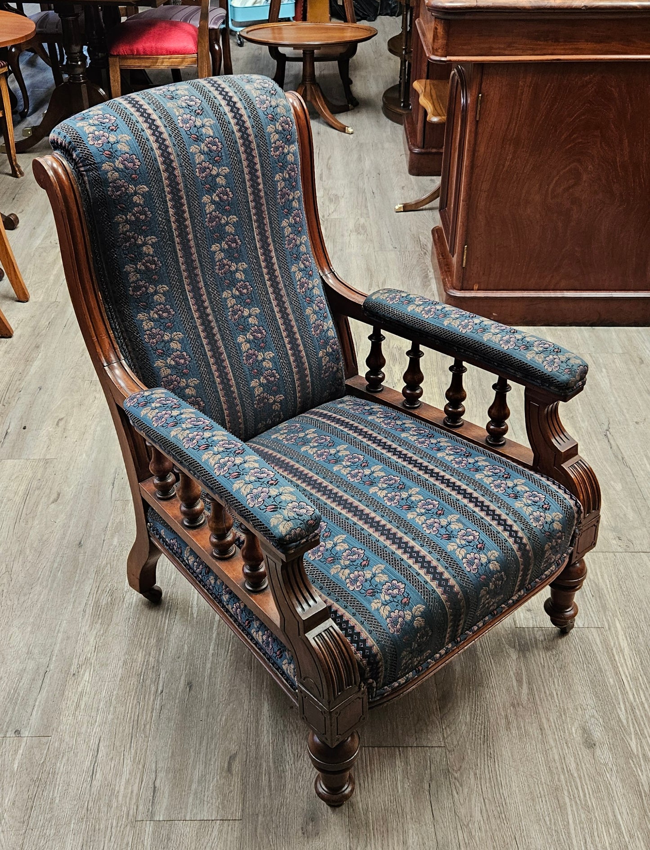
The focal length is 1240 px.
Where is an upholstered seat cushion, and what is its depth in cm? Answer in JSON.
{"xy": [412, 532], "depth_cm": 190.7}
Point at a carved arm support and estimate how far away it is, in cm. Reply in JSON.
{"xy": [276, 541], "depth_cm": 166.8}
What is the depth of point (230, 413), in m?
2.134
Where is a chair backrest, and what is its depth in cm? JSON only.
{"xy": [208, 246], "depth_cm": 205.3}
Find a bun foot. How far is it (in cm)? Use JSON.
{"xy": [334, 767], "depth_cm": 187.6}
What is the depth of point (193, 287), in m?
2.052
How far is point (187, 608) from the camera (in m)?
2.351
